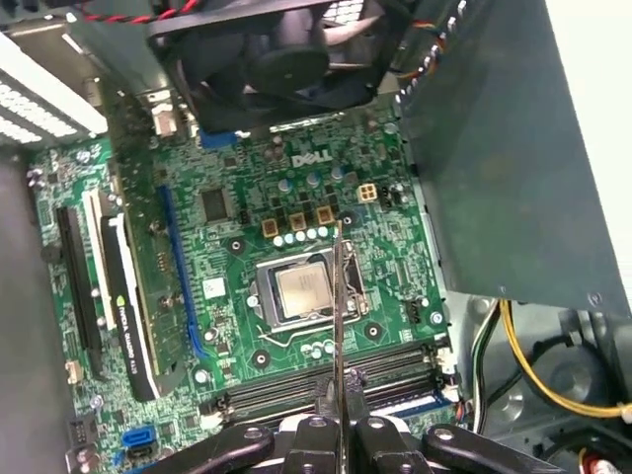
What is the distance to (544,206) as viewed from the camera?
15.3 centimetres

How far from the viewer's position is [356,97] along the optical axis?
20.7cm

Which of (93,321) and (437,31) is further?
(93,321)

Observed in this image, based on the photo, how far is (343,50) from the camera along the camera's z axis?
7.30 inches

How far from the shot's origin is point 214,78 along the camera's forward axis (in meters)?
0.172

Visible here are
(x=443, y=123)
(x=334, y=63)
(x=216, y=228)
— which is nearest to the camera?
(x=334, y=63)

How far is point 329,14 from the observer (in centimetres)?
16.8

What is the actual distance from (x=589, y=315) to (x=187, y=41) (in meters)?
0.308

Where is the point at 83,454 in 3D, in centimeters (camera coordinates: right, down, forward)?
(-13.7, 12.6, 23.0)

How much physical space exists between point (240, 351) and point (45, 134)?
179mm

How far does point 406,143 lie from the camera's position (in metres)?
0.279

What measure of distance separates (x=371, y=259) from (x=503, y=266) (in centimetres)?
8.9

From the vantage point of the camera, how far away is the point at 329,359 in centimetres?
25.5

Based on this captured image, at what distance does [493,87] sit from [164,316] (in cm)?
19.0

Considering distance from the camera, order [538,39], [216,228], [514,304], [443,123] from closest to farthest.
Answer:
1. [538,39]
2. [443,123]
3. [216,228]
4. [514,304]

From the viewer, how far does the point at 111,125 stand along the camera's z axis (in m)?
0.189

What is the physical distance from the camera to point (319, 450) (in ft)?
0.316

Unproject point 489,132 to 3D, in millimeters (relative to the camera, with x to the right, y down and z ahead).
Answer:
(80, -50, 179)

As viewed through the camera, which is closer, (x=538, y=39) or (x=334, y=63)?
(x=538, y=39)

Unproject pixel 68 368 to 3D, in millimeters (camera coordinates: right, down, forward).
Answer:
(-152, 78, 240)

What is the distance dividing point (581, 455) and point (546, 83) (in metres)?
0.211

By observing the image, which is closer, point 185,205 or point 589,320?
point 185,205

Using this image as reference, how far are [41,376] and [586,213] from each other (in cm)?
28.3
